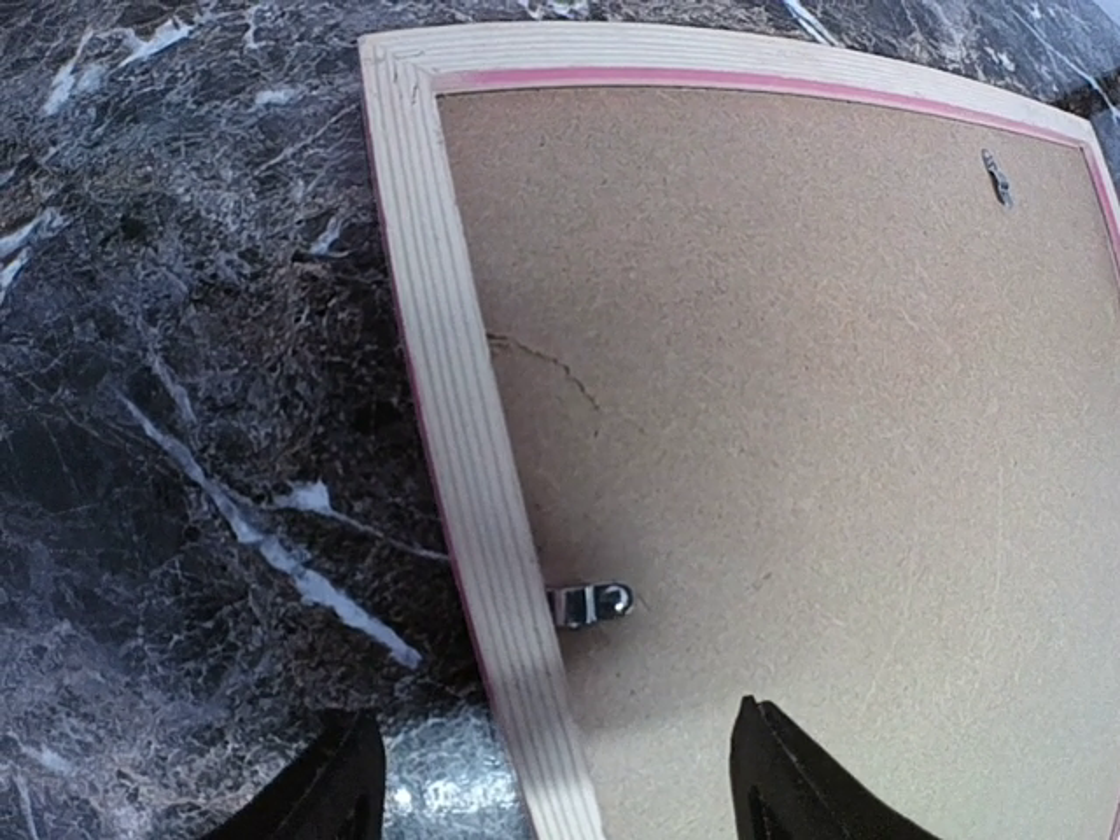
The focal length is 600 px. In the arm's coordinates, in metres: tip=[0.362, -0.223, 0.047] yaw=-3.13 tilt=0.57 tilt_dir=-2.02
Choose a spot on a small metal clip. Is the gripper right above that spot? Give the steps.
Small metal clip: at (578, 608)
Going straight down, the gripper lands at: (530, 699)
Error right in the picture ≈ 0.011 m
Error up in the picture ≈ 0.019 m
Picture right, in the arm's axes = (cos(yaw), sin(yaw)) = (cos(-3.13), sin(-3.13)) = (-1.000, -0.012)
Picture up, in the arm's axes = (-sin(yaw), cos(yaw)) = (0.012, -1.000)
Move = error right * picture right + error up * picture up = 0.011 * (-1.000, -0.012) + 0.019 * (0.012, -1.000) = (-0.011, -0.019) m
Goal = tip + move = (0.362, -0.223) + (-0.011, -0.019) = (0.351, -0.242) m
Length of the move = sqrt((-0.011)^2 + (-0.019)^2) = 0.022 m
Lined up (within 0.02 m)? 0.022 >= 0.02, so no
